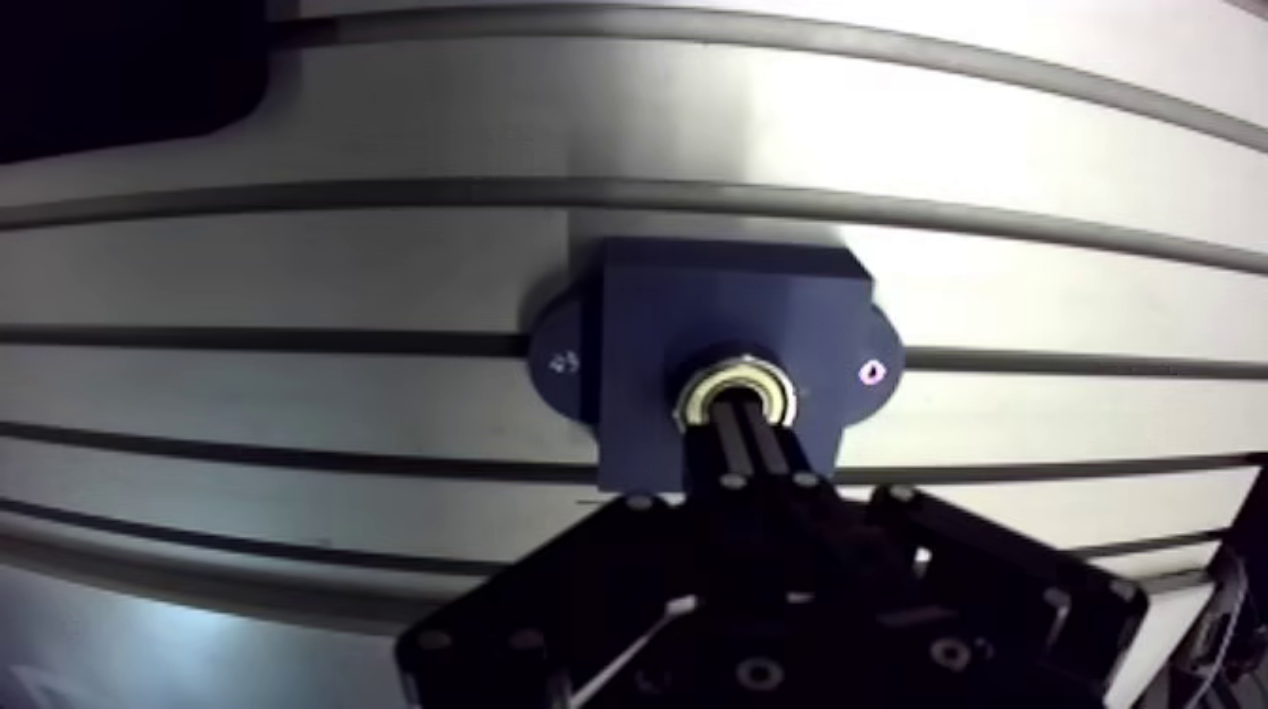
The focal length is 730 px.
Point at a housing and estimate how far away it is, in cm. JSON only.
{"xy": [727, 312], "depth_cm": 19.6}
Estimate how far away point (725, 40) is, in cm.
18.6
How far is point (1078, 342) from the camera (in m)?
0.224
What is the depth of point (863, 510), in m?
0.128
